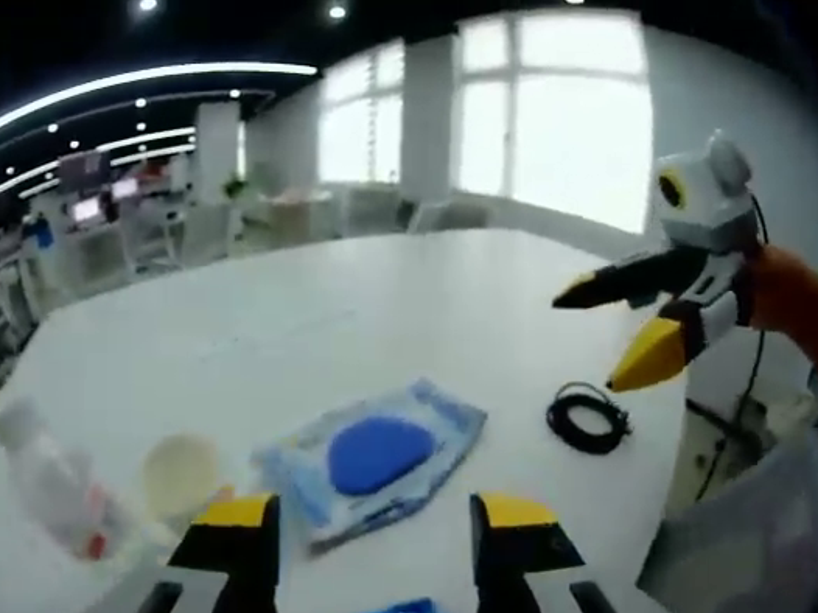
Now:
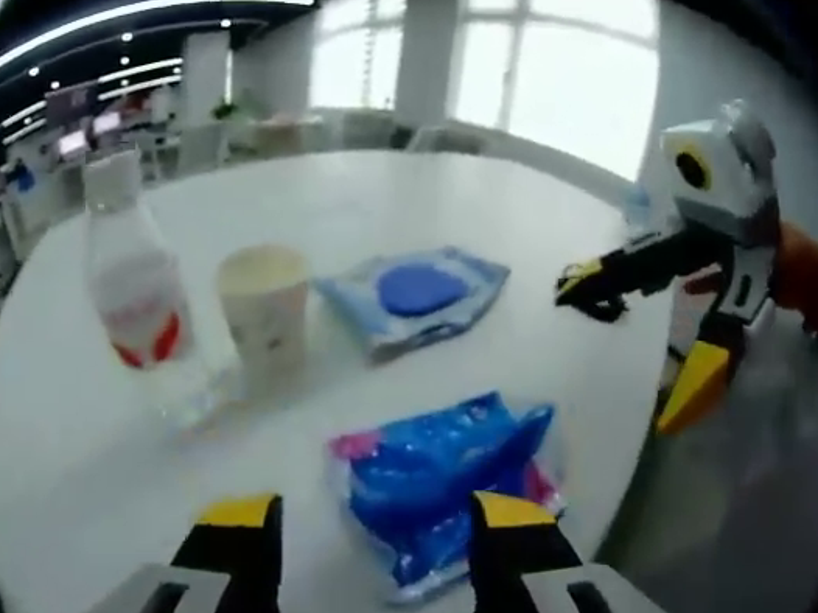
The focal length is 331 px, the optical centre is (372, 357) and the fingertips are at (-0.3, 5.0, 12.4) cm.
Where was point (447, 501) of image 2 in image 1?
out of view
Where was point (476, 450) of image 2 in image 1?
out of view
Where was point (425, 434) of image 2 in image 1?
out of view
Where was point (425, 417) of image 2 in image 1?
out of view
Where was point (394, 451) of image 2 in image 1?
out of view
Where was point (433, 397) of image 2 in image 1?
[366, 598]
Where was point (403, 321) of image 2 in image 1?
[350, 502]
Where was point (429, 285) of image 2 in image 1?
[388, 448]
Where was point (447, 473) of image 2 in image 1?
out of view
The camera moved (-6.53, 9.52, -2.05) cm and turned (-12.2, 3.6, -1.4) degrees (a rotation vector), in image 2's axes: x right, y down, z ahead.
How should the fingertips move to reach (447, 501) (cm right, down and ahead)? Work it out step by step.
Match in image 1: out of view, so can't triangulate
Depth by eye ≈ 15.6 cm
Right of the camera ≈ 3.9 cm
Down from the camera ≈ 7.4 cm
From the fingertips = (right, down, depth) − fingertips = (3.9, 7.4, 15.6) − (-0.3, 5.0, 12.4) = (4.2, 2.4, 3.2) cm
Between the fingers? no
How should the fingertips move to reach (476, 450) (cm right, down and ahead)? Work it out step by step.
Match in image 1: out of view, so can't triangulate
Depth by eye ≈ 19.2 cm
Right of the camera ≈ 6.5 cm
Down from the camera ≈ 5.7 cm
From the fingertips = (right, down, depth) − fingertips = (6.5, 5.7, 19.2) − (-0.3, 5.0, 12.4) = (6.8, 0.7, 6.8) cm
Between the fingers? no
